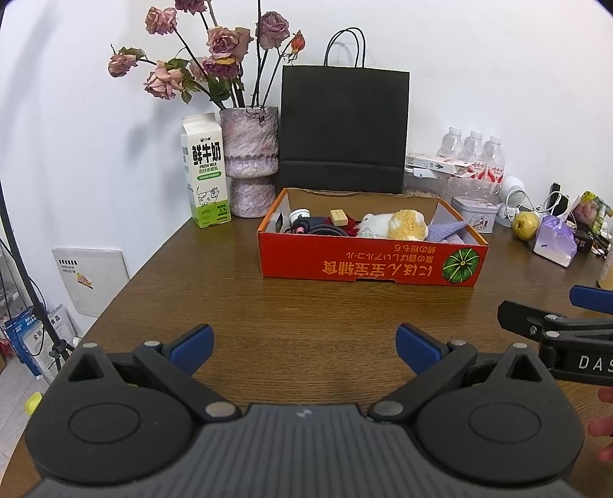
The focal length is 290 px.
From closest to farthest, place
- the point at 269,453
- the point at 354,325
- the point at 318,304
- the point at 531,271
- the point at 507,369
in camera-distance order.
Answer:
the point at 269,453 → the point at 507,369 → the point at 354,325 → the point at 318,304 → the point at 531,271

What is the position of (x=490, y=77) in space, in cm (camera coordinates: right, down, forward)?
(46.6, -45.0, 50.2)

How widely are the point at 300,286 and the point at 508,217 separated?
2.024 ft

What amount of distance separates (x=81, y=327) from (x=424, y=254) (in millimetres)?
1439

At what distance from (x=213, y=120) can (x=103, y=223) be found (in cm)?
56.2

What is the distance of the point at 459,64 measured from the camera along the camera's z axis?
0.502 metres

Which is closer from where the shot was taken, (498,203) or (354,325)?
(354,325)

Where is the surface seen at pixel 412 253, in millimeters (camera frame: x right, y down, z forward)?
(141, -2, 360)

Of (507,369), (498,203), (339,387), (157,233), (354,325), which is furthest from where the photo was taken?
(157,233)

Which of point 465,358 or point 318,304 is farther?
point 318,304

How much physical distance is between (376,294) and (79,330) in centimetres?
140.9

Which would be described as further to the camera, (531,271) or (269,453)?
(531,271)

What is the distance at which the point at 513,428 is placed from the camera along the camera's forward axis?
42 mm

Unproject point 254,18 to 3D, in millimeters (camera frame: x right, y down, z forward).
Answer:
(-117, -553, 489)

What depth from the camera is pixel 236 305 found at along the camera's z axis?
34.7cm

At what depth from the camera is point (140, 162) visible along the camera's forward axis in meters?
0.666

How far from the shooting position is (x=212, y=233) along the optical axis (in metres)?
0.539

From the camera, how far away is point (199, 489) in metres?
0.034

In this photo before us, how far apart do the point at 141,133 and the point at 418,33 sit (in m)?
0.746

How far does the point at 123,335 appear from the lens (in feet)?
0.934

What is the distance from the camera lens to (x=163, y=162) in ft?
2.189

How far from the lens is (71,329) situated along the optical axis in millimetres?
1000

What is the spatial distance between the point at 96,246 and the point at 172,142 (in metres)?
0.494
